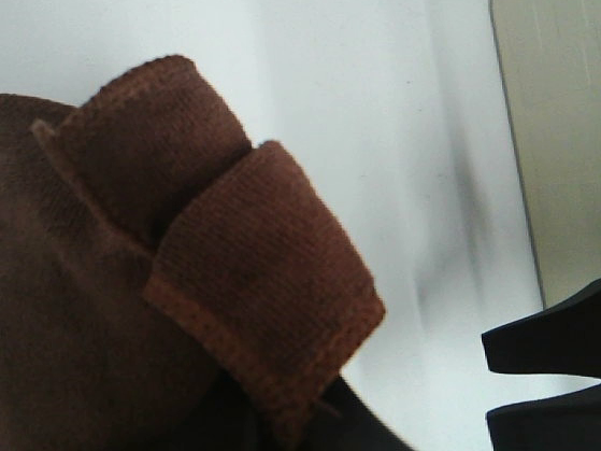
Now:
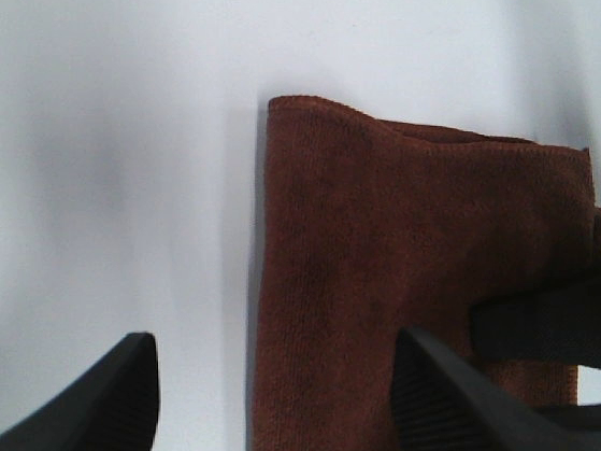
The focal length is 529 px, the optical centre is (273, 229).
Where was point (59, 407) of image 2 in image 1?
on the gripper
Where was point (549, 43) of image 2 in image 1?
[298, 95]
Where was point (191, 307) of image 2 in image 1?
out of view
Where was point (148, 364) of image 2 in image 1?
on the gripper
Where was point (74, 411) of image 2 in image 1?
on the gripper
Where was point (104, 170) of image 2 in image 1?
out of view
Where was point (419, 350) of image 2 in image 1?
on the gripper
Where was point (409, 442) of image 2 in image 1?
on the gripper
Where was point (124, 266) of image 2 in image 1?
out of view
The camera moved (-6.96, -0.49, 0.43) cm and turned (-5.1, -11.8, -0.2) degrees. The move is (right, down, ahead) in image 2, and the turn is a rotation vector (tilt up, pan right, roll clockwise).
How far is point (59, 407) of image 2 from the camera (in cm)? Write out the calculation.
In image 1: it moves with the camera, so can't triangulate
Estimated depth ≈ 8.5 cm
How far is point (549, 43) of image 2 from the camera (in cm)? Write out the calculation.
In image 1: (298, 95)
Lens distortion: small
Without the rotation = (298, 95) rotated by (5.1, 11.8, 0.2) degrees = (413, 38)
Disparity in x = 413 - 549 = -136 px
Pixels from centre = 413 - 273 = 140 px
Depth = (focal length · move right - pixels from centre · move ahead) / disparity = (529 · (-6.96) - 140 · 0.43) / (-136) = (-3681.84 - 60.2) / (-136) = -3742.04 / (-136) = 27.5 cm
